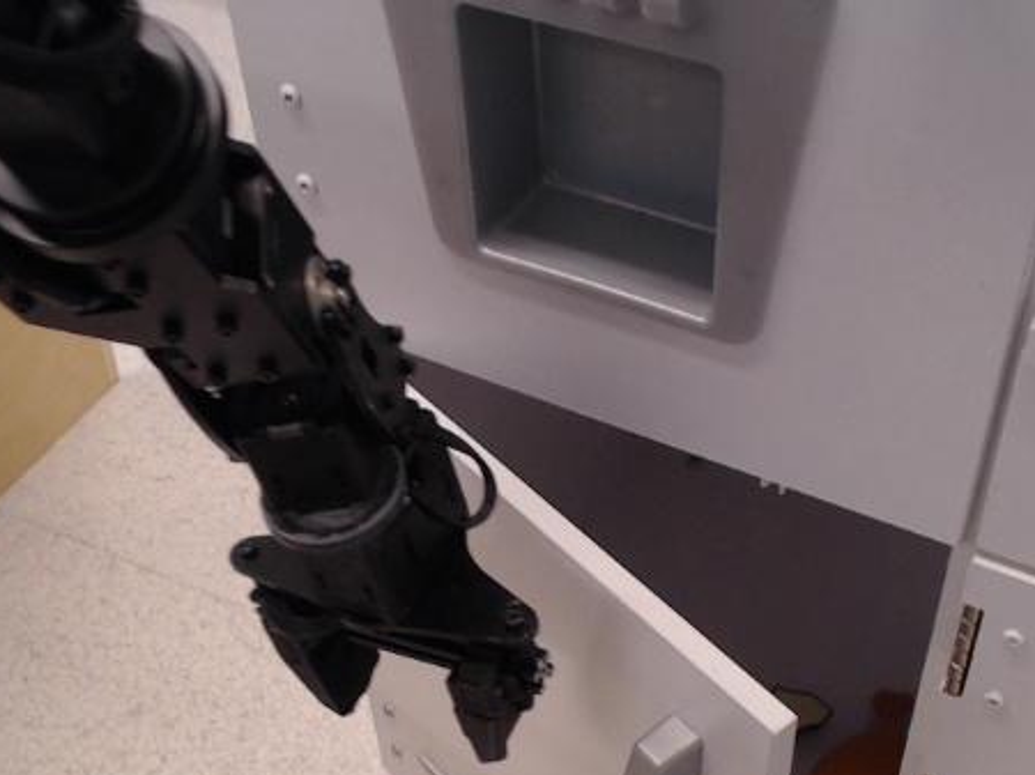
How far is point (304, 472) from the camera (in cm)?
35.5
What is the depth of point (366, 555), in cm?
37.4
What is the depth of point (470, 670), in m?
0.403
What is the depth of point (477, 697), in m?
0.403
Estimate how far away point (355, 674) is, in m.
0.463
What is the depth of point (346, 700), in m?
0.461
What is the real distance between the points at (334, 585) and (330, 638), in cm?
5.2
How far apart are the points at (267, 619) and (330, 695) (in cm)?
3.9
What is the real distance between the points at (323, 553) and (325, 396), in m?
0.043
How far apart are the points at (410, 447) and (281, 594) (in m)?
0.077
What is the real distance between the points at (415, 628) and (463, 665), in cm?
2.1
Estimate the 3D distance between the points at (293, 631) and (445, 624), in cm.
5.8
